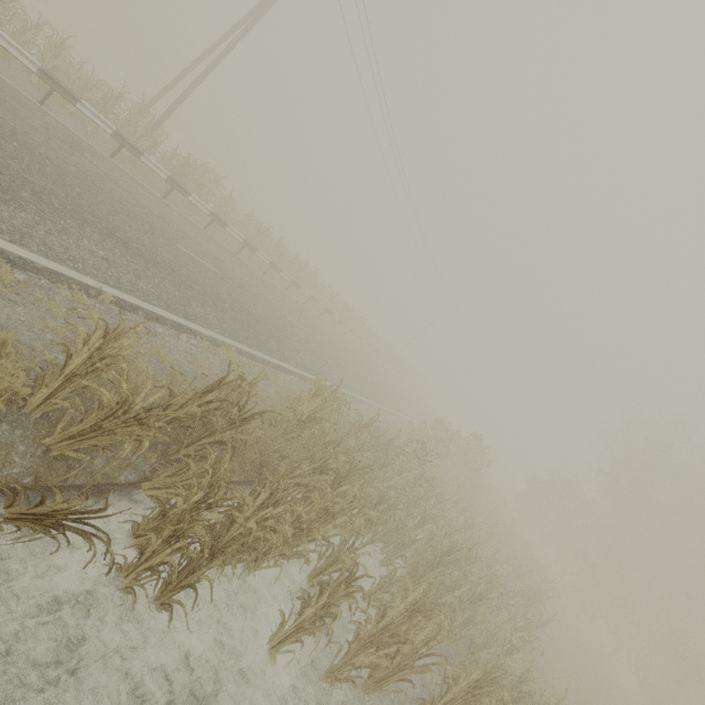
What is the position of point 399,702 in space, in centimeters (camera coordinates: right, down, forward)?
(82, 615, 620)

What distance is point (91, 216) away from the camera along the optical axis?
24.6 ft

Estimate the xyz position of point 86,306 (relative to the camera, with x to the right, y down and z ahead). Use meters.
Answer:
(-4.33, -0.74, 5.74)

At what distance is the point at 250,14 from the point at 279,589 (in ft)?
72.9

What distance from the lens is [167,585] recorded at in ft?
13.4

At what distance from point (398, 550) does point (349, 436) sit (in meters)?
2.99

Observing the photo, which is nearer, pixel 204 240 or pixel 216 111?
pixel 204 240

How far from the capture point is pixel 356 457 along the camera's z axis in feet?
29.2

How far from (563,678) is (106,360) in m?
18.1

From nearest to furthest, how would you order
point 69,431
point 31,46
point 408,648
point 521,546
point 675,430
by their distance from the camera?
1. point 69,431
2. point 408,648
3. point 31,46
4. point 521,546
5. point 675,430

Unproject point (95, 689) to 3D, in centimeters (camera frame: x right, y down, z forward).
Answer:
(-243, 318, 333)

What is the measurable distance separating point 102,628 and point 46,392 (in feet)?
8.43

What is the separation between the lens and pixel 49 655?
10.7 ft

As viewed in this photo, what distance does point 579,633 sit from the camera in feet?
78.2

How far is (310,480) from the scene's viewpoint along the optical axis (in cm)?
648

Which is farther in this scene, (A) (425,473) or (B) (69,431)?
(A) (425,473)

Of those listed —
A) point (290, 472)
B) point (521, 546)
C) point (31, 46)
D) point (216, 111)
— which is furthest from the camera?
point (216, 111)

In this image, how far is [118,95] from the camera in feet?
37.2

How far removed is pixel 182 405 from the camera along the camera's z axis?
4.63 metres

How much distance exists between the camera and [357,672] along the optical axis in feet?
19.4

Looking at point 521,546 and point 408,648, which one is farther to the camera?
point 521,546

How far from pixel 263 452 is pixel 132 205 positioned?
7813mm

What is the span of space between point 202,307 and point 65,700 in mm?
7446
